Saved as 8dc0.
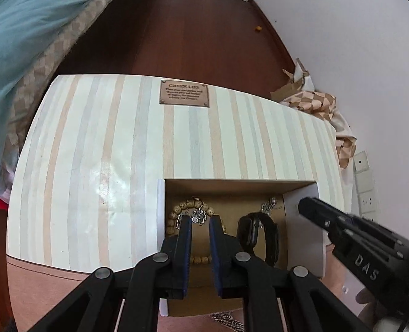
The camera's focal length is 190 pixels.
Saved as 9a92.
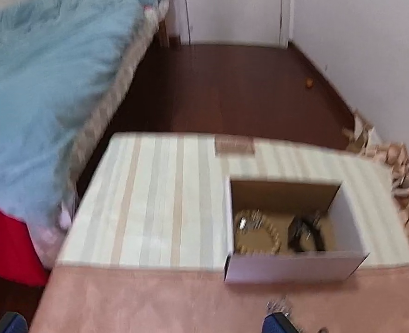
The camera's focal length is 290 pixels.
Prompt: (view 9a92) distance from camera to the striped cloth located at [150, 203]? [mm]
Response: 436 mm

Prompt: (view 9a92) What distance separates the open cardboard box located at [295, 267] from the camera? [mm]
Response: 314 mm

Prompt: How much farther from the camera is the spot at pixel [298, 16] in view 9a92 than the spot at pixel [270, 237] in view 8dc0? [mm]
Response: 1833 mm

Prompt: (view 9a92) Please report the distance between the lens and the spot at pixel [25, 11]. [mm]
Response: 1396 mm

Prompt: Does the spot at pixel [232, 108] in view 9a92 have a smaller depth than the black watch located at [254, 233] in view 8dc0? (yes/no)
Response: no

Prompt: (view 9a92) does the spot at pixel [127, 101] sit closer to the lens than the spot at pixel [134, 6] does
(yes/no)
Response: no

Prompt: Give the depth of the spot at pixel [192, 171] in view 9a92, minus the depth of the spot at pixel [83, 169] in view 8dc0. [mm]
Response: 292 mm

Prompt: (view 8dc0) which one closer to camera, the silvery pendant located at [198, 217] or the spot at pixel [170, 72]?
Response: the silvery pendant located at [198, 217]

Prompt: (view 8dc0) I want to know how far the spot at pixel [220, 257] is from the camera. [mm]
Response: 77 mm

